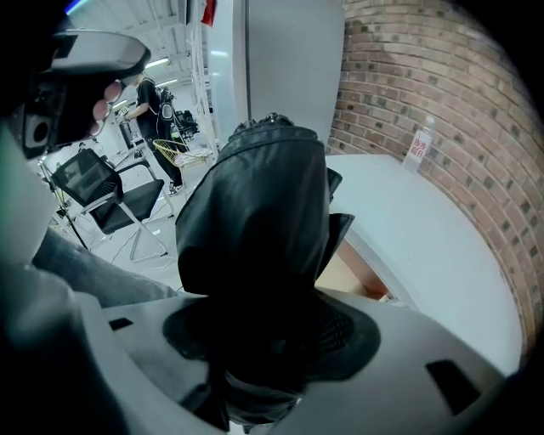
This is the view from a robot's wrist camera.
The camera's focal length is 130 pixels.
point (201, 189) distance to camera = 8.4 cm
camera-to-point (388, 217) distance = 16.2 cm
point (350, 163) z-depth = 28.6 cm
